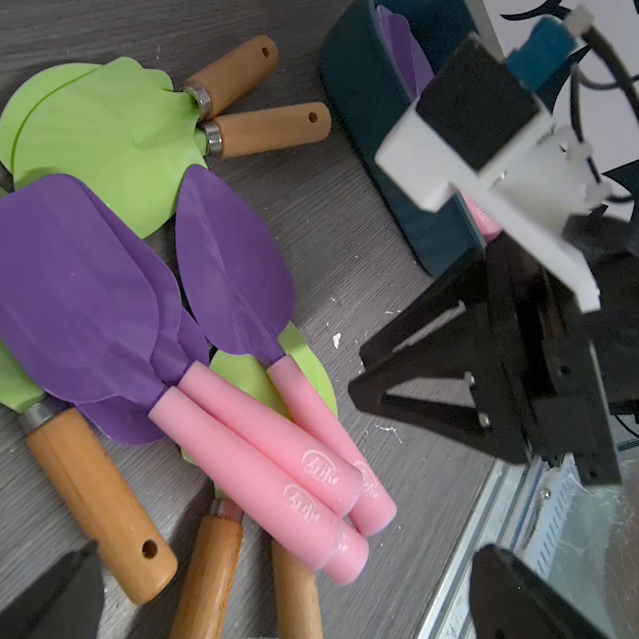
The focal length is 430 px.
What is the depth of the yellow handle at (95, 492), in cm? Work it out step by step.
Real size ≈ 7.7 cm
Edges: (49, 421), (160, 591)
Size in the image = √((160 - 49)² + (591 - 421)²) = 203 px
Depth = focal length × real size / size in the image = 430 × 7.7 / 203 = 16.3 cm
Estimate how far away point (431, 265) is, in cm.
36.9
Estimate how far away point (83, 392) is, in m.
0.176
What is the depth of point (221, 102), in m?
0.248
